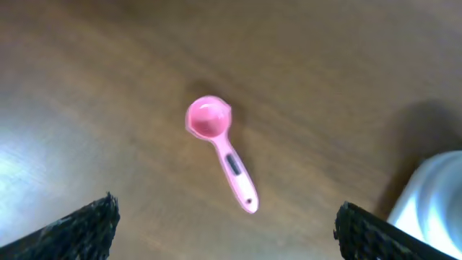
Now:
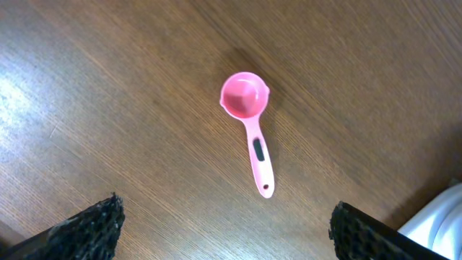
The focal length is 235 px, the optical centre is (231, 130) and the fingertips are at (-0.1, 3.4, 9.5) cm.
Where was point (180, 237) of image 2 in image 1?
out of view
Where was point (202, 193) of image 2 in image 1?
[189, 221]
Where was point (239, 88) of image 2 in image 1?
[204, 113]
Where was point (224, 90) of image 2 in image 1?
[190, 117]
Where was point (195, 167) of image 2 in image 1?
[178, 195]
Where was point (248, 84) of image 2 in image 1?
[211, 108]
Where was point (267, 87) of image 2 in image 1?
[228, 106]
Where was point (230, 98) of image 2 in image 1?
[196, 122]
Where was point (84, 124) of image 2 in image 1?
[66, 173]
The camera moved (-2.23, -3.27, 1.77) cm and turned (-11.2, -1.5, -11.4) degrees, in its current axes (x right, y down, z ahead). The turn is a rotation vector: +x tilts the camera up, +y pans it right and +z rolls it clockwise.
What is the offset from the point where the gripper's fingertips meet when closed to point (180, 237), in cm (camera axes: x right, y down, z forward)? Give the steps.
Same point in image 1: out of view, so can't triangulate
Depth ~ 26.9 cm
Right of the camera ~ -5.9 cm
Down from the camera ~ 12.4 cm
From the fingertips = (right, down, depth) - fingertips = (-5.9, 12.4, 26.9) - (-0.1, 3.4, 9.5) = (-5.8, 9.0, 17.4) cm
Between the fingers? no
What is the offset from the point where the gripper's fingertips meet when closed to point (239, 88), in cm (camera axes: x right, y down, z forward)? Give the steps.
Same point in image 1: (204, 113)
Lens distortion: small
Without the rotation = (204, 113) rotated by (11.2, 1.5, 11.4) degrees = (218, 61)
Parallax in y = 61 - 88 = -27 px
Pixels from centre = 61 - 130 = -69 px
Depth = (focal length * move down - pixels from centre * move ahead) / parallax = (235 * (-3.27) - (-69) * 1.77) / (-27) = (-768.45 - (-122.13)) / (-27) = -646.32 / (-27) = 23.9 cm
Right of the camera = (x - centre x) * depth / focal length = (239 - 231) * 23.9 / 235 = 0.8 cm
Down from the camera = (y - centre y) * depth / focal length = (88 - 130) * 23.9 / 235 = -4.3 cm
From the fingertips = (right, down, depth) - fingertips = (0.8, -4.3, 23.9) - (-0.1, 3.4, 9.5) = (0.9, -7.7, 14.4) cm
Between the fingers? no
